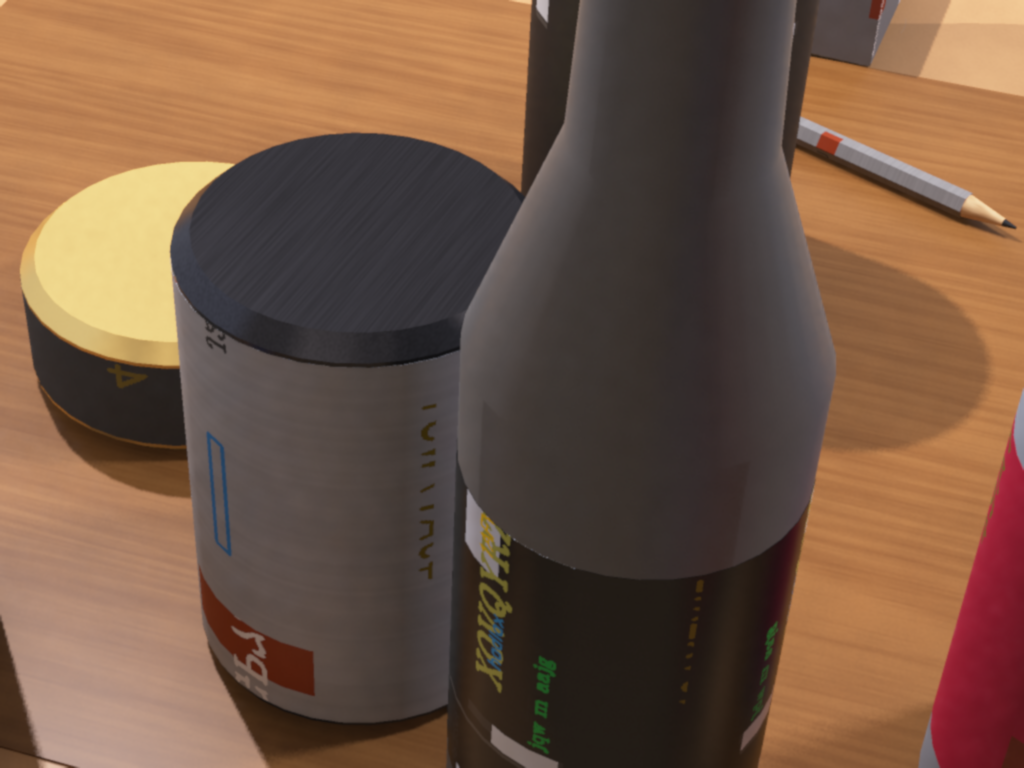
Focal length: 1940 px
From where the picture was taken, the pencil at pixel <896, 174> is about 58.6 centimeters away.
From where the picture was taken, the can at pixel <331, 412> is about 36.0 centimeters away.
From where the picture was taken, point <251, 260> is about 36.8 centimeters away.
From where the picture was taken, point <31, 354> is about 51.4 centimeters away.
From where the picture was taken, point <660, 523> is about 29.4 centimeters away.
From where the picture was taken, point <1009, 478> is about 35.8 centimeters away.
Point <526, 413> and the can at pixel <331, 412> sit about 7.8 centimeters from each other.
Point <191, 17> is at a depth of 65.0 centimeters.
